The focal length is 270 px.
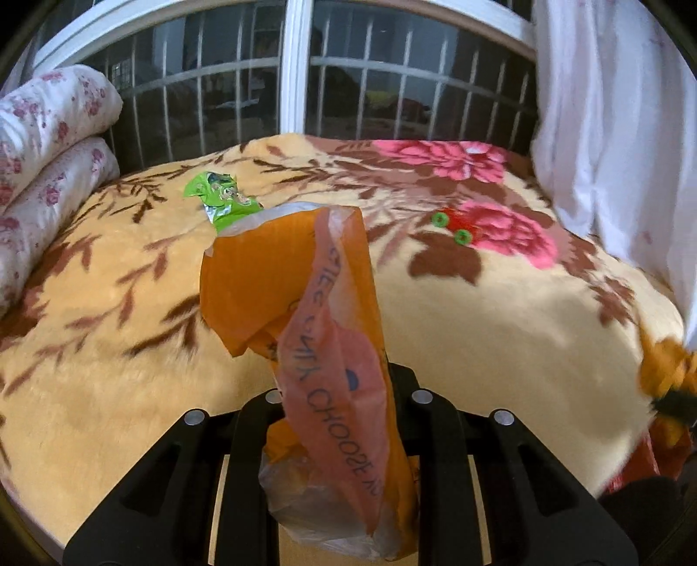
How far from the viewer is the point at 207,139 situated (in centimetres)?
58.2

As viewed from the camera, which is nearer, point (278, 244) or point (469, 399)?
point (278, 244)

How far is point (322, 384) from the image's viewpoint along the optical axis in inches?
2.21

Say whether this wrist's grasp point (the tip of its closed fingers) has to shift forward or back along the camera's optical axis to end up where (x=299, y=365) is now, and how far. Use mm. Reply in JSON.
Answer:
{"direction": "back", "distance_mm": 73}

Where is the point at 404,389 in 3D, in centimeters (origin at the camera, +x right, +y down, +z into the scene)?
(1.8, 3.6, 8.5)

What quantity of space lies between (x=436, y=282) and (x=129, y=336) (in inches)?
11.23

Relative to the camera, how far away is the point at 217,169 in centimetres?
40.6

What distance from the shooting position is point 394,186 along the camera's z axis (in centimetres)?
41.7

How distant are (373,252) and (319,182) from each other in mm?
179

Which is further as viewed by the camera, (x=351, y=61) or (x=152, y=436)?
(x=351, y=61)

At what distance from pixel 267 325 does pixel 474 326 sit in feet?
0.609

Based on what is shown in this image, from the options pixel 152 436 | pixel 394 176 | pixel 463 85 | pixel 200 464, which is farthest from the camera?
pixel 463 85

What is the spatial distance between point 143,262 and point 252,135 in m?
0.543

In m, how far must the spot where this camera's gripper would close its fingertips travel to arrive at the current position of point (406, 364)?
0.053

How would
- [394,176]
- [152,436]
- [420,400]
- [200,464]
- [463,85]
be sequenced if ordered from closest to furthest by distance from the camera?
[200,464] → [420,400] → [152,436] → [394,176] → [463,85]

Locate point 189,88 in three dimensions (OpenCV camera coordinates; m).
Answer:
(-0.422, -0.510, 0.465)

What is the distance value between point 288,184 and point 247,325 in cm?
34.8

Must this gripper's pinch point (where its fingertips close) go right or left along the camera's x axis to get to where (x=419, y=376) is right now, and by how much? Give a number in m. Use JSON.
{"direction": "right", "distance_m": 0.043}

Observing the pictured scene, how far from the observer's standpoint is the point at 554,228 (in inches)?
15.55

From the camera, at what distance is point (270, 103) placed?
1.829ft

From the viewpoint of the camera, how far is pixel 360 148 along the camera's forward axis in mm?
546

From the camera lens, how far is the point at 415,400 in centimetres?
7.5

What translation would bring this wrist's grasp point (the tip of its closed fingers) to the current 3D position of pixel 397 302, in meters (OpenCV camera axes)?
(0.041, -0.018, 0.098)

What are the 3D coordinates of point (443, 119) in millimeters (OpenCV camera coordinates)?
(276, -488, 655)

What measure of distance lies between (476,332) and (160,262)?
303mm

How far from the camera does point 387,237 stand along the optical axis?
0.297 m

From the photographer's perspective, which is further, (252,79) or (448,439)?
(252,79)
